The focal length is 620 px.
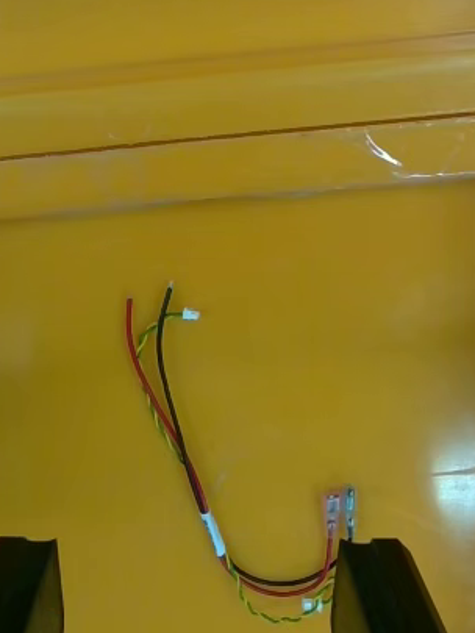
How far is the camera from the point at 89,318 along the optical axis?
0.785ft

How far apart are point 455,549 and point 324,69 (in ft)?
0.744

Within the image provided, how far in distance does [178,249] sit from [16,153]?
86 millimetres

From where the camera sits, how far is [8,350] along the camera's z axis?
0.798 feet

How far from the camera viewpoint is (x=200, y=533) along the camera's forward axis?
28.1 centimetres

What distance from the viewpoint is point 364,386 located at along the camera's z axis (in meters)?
0.255

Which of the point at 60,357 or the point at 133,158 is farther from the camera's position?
the point at 60,357

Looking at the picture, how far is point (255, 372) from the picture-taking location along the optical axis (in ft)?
0.824

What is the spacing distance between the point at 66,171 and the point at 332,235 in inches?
4.32

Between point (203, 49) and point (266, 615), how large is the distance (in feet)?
0.818

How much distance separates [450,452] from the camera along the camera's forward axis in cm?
26.9

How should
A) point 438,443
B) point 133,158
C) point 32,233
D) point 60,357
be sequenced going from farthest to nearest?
point 438,443, point 60,357, point 32,233, point 133,158

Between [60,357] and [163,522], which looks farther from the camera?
[163,522]

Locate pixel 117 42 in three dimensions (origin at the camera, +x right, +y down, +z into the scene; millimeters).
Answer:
(-41, -93, 201)

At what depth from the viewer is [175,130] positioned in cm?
15.2

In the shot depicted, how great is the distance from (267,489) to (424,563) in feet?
0.267

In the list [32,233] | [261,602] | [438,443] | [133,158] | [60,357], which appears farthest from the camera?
[261,602]

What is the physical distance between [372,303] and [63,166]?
0.135m

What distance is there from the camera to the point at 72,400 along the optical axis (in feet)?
0.830

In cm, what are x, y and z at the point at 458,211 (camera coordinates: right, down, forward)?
(8.1, -3.9, 22.9)

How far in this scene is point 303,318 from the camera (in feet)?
0.797

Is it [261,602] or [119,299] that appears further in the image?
[261,602]

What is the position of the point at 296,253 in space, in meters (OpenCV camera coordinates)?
(0.022, -0.024, 0.233)
